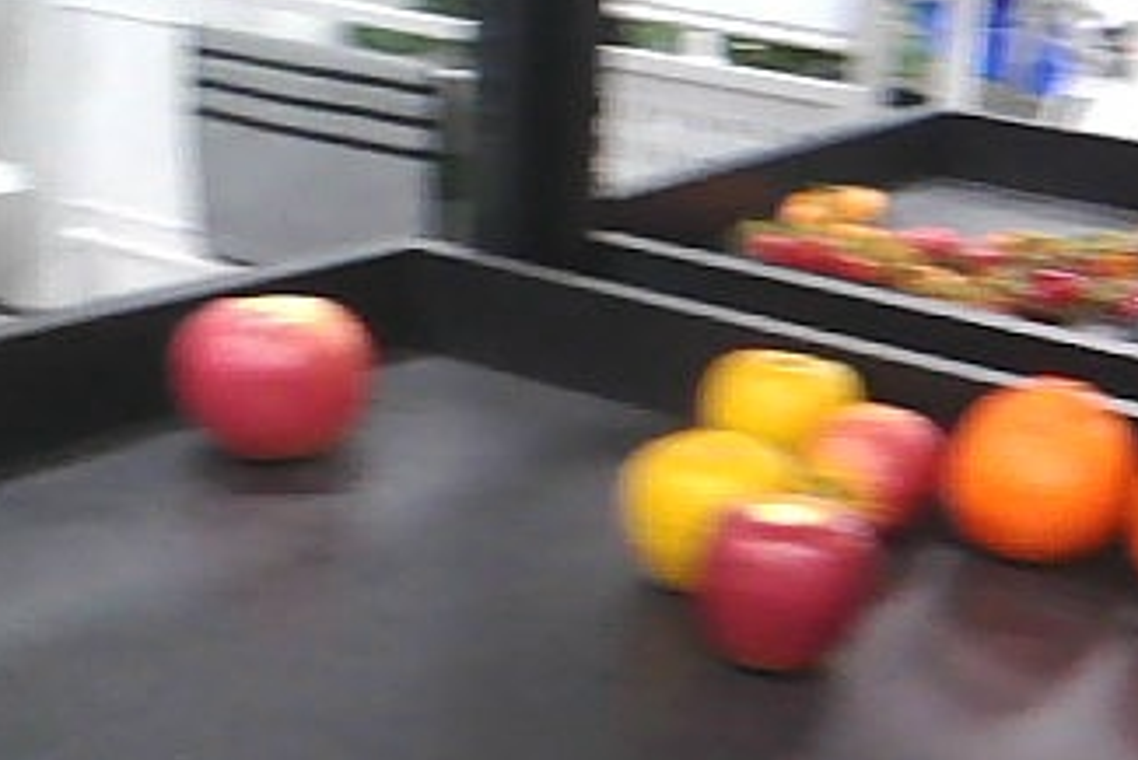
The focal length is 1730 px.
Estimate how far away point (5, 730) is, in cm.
67.2
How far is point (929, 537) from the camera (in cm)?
93.9
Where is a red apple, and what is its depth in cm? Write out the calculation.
Pixel: (793, 569)
Edges: (759, 667), (816, 498)
Apparent size = sqrt((816 - 759)**2 + (667 - 498)**2) = 178 px
Real size ~ 7.9 cm
Depth = focal length * real size / apparent size = 1730 * 7.9 / 178 = 76.8 cm
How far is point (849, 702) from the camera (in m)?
0.75
